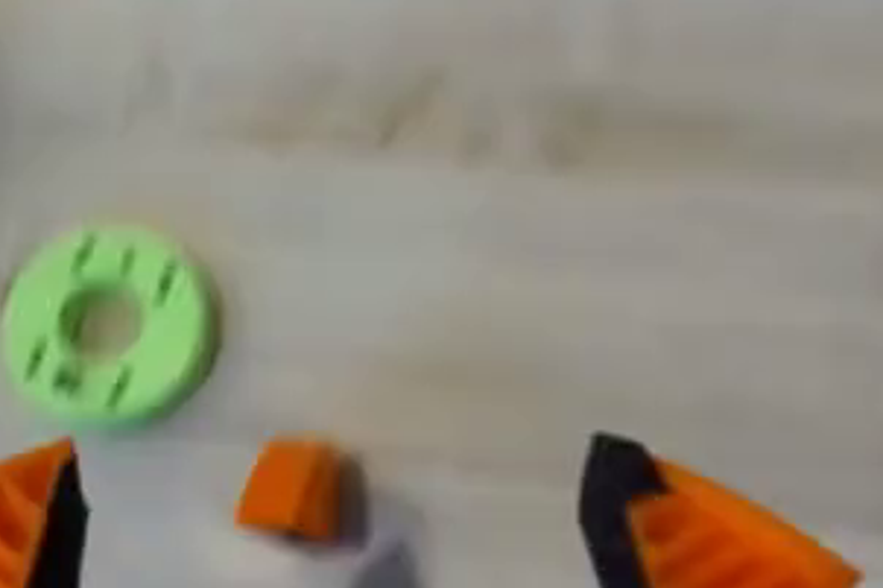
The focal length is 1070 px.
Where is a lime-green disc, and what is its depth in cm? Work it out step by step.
Position in the image: (112, 270)
Edges: (4, 326), (214, 326)
Span in the image = 214 − 4 = 210 px
Physical span ≈ 9.0 cm
Distance = focal length × physical span / span in the image = 1070 × 9.0 / 210 = 45.9 cm
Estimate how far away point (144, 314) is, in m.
0.439
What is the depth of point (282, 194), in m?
0.463
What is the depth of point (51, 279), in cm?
45.0
